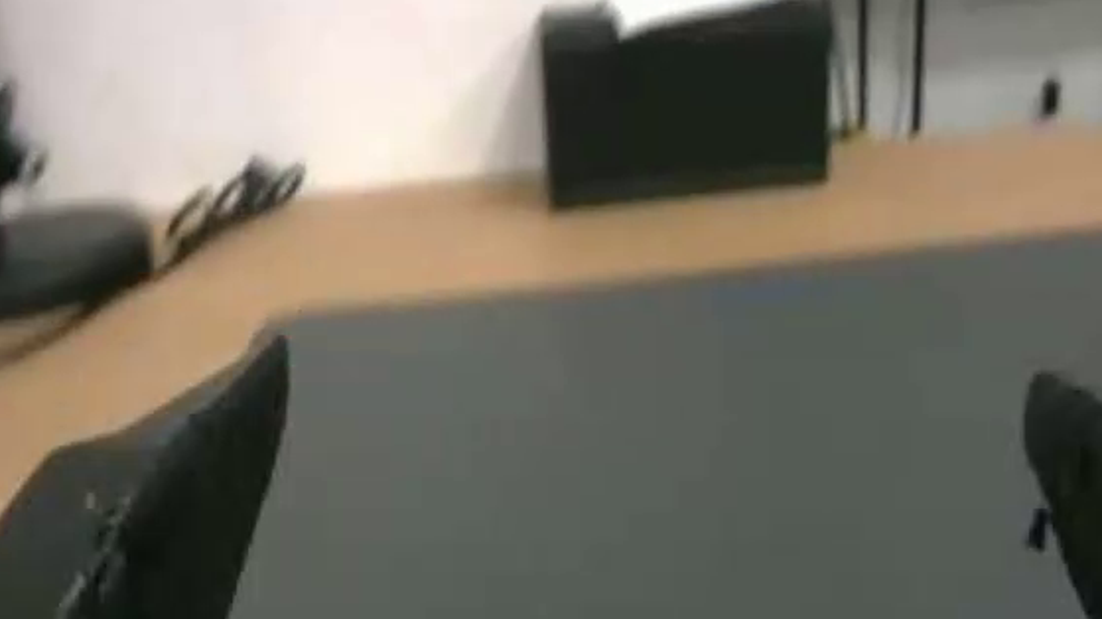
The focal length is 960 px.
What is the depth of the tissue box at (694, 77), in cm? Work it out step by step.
True size ≈ 20.0 cm
Opposite edges: (540, 95), (828, 63)
Size in the image = √((828 − 540)² + (95 − 63)²) = 290 px
Depth = focal length × true size ÷ size in the image = 960 × 20.0 ÷ 290 = 66.2 cm
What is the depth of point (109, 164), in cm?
79.3
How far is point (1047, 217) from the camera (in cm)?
55.7
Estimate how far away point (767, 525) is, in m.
0.325
